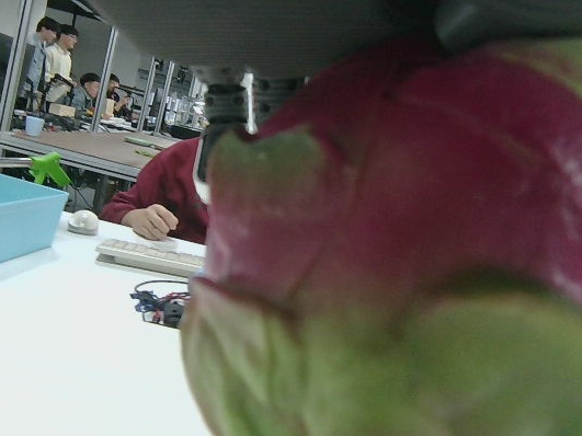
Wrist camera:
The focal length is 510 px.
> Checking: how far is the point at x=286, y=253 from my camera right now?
0.080 m
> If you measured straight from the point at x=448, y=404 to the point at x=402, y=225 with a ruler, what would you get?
0.026 m
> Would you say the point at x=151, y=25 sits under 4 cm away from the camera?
no
